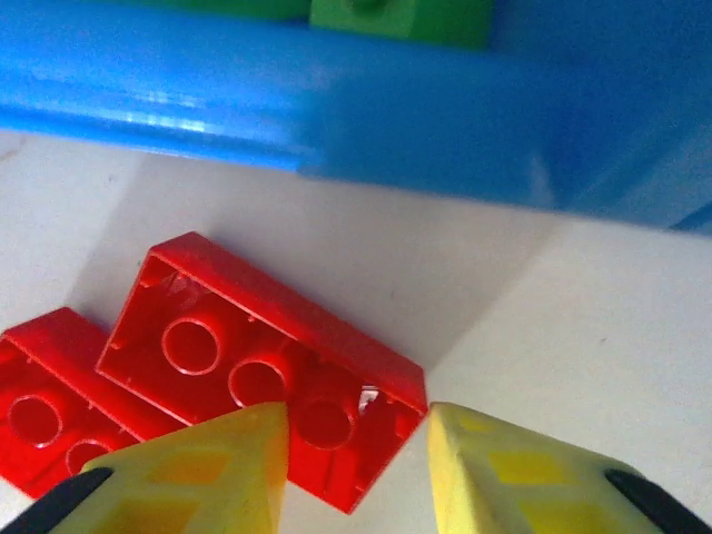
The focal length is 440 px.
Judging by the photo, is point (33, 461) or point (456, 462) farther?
point (33, 461)

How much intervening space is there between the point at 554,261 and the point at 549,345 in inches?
0.83

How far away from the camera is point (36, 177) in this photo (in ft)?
0.350

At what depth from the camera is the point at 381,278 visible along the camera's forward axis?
107 mm

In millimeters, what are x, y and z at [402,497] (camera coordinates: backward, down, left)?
(-119, 63, -13)

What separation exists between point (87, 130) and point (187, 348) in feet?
0.153

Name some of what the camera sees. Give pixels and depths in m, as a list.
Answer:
- upturned red lego [256, 356]: 0.089 m

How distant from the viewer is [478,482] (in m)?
0.062

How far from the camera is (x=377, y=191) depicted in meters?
0.103

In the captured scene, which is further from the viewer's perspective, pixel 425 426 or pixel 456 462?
pixel 425 426

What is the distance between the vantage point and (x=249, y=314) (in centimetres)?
9.7

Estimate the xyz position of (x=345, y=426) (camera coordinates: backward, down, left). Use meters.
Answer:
(-0.092, 0.034, 0.002)

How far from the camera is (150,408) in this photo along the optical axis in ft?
0.317

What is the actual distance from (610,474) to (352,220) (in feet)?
0.228

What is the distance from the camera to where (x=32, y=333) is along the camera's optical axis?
3.77 inches

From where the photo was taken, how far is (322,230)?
0.345ft

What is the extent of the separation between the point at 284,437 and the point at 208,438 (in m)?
0.018

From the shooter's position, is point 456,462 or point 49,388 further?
point 49,388
